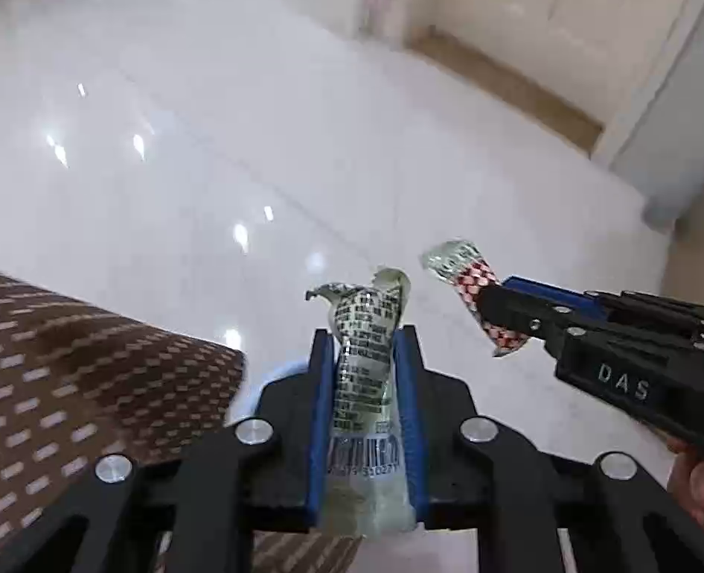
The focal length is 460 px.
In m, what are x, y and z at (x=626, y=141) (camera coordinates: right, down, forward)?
(0.911, -0.453, 1.262)

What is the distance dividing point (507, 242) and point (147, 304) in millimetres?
873

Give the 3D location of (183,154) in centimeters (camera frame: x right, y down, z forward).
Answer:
(-45.8, -34.5, 114.3)

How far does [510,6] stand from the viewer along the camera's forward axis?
1382 mm

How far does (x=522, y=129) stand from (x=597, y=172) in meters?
0.294

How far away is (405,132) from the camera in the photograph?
1291mm

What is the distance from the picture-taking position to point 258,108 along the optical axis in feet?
4.165

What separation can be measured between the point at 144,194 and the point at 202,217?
18.0 centimetres

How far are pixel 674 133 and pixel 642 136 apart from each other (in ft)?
0.382

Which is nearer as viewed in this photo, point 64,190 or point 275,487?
point 275,487

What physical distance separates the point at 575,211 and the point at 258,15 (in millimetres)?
1392

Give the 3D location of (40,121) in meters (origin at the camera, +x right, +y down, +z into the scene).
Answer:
(-1.003, -0.490, 1.148)

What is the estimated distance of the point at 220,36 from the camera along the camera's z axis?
1.467m

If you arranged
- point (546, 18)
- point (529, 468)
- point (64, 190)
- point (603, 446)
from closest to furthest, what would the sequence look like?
point (529, 468) → point (603, 446) → point (64, 190) → point (546, 18)

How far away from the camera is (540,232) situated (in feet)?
3.806

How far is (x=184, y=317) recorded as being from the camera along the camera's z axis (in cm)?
91.6

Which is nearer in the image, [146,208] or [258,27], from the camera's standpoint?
[146,208]

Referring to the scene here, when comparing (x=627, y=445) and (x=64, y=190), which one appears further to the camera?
(x=64, y=190)

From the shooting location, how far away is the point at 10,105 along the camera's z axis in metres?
1.169

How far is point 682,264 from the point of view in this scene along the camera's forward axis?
41.31 inches

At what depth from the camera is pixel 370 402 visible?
4.23 inches

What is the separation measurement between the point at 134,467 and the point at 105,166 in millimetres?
1248

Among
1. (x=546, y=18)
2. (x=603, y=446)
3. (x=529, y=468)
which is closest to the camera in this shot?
(x=529, y=468)
